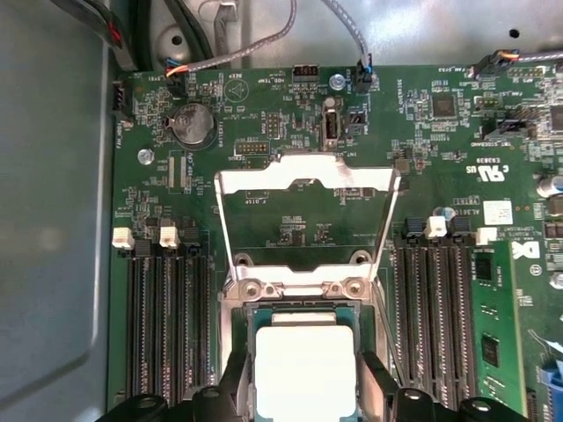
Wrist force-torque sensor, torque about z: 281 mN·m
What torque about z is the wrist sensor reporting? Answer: The wrist sensor reports a torque of 281 mN·m about z.
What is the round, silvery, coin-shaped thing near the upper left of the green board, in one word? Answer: Battery
Give me the depth of the spot at pixel (202,42). Answer: 19.1 cm
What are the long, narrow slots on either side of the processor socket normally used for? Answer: They normally hold a computer's memory modules.
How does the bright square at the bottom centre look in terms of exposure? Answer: Overexposed, almost pure white
The spot at pixel (474,47) farther than the spot at pixel (49,361) by? Answer: 6.3 cm
Can you tell how far the cpu at pixel (304,364) is from the camera? Answer: 15.3 cm
